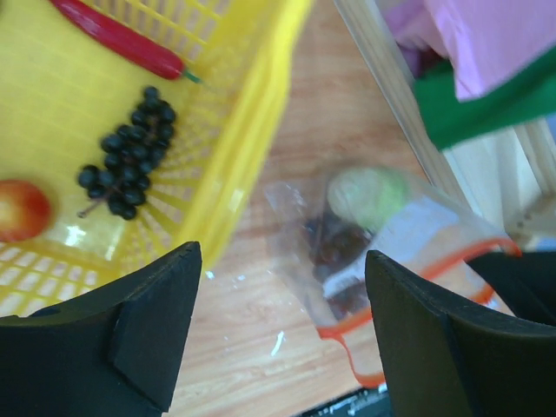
> The red fruit, relative to the gripper: left side or right side? Answer in a sentence.
The answer is left.
